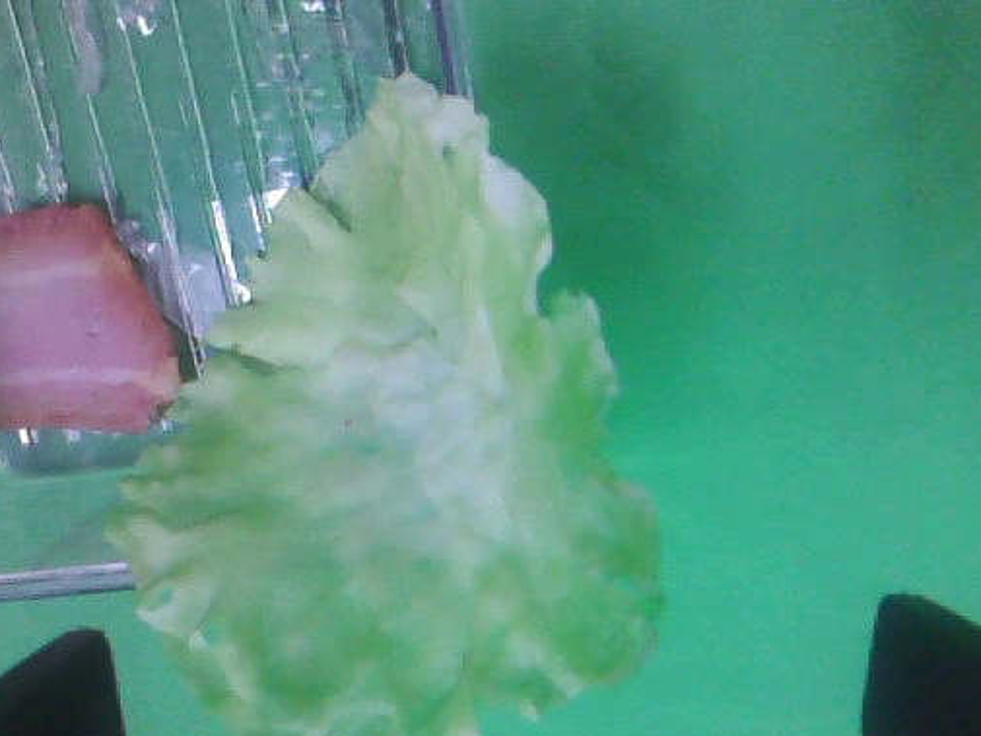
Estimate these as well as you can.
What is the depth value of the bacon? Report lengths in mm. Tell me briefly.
The camera is 208mm from the bacon.
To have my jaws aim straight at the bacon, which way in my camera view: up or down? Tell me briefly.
Up, as the camera sees it.
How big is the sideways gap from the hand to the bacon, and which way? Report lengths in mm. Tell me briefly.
Looks like 96mm left.
